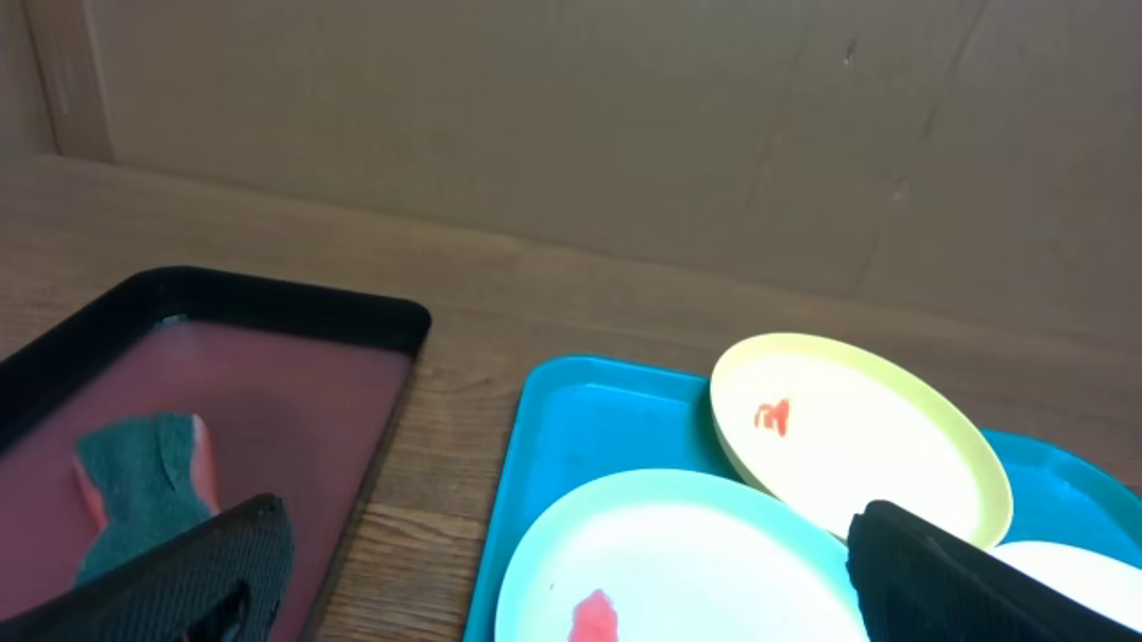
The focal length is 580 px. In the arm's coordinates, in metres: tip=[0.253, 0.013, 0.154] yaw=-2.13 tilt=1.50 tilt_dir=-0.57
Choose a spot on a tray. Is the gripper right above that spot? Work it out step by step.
Tray: at (612, 418)
Spot straight below the gripper: below the picture
Error right in the picture: about 0.057 m
Error up in the picture: about 0.230 m
Picture right, in the arm's axes = (cos(yaw), sin(yaw)) = (cos(-2.13), sin(-2.13)) = (-0.531, -0.848)
Picture up, in the arm's axes = (-sin(yaw), cos(yaw)) = (0.848, -0.531)
Move = error right * picture right + error up * picture up = 0.057 * (-0.531, -0.848) + 0.230 * (0.848, -0.531) = (0.165, -0.170) m
Target = tip + move = (0.253, 0.013) + (0.165, -0.170) = (0.418, -0.157) m
Length of the move = sqrt(0.165^2 + (-0.170)^2) = 0.237 m
Lined up (within 0.02 m)? 0.237 >= 0.02, so no
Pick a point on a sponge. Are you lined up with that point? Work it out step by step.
Sponge: at (145, 457)
Spot straight below the gripper: below the picture
Error right in the picture: about -0.166 m
Error up in the picture: about 0.122 m
Picture right, in the arm's axes = (cos(yaw), sin(yaw)) = (cos(-2.13), sin(-2.13)) = (-0.531, -0.848)
Picture up, in the arm's axes = (-sin(yaw), cos(yaw)) = (0.848, -0.531)
Move = error right * picture right + error up * picture up = -0.166 * (-0.531, -0.848) + 0.122 * (0.848, -0.531) = (0.192, 0.076) m
Target = tip + move = (0.253, 0.013) + (0.192, 0.076) = (0.445, 0.089) m
Length of the move = sqrt(0.192^2 + 0.076^2) = 0.206 m
Lined up (within 0.02 m)? 0.206 >= 0.02, so no
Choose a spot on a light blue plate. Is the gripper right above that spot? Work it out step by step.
Light blue plate: at (711, 567)
Spot straight below the gripper: below the picture
Error right in the picture: about 0.101 m
Error up in the picture: about 0.123 m
Picture right, in the arm's axes = (cos(yaw), sin(yaw)) = (cos(-2.13), sin(-2.13)) = (-0.531, -0.848)
Picture up, in the arm's axes = (-sin(yaw), cos(yaw)) = (0.848, -0.531)
Move = error right * picture right + error up * picture up = 0.101 * (-0.531, -0.848) + 0.123 * (0.848, -0.531) = (0.051, -0.151) m
Target = tip + move = (0.253, 0.013) + (0.051, -0.151) = (0.304, -0.138) m
Length of the move = sqrt(0.051^2 + (-0.151)^2) = 0.159 m
Lined up (within 0.02 m)? 0.159 >= 0.02, so no
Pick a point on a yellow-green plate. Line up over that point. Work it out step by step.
Yellow-green plate: at (843, 436)
Spot straight below the gripper: below the picture
Error right in the picture: about 0.216 m
Error up in the picture: about 0.238 m
Picture right, in the arm's axes = (cos(yaw), sin(yaw)) = (cos(-2.13), sin(-2.13)) = (-0.531, -0.848)
Picture up, in the arm's axes = (-sin(yaw), cos(yaw)) = (0.848, -0.531)
Move = error right * picture right + error up * picture up = 0.216 * (-0.531, -0.848) + 0.238 * (0.848, -0.531) = (0.087, -0.310) m
Target = tip + move = (0.253, 0.013) + (0.087, -0.310) = (0.340, -0.297) m
Length of the move = sqrt(0.087^2 + (-0.310)^2) = 0.322 m
Lined up before the move (within 0.02 m)? 0.322 >= 0.02, so no
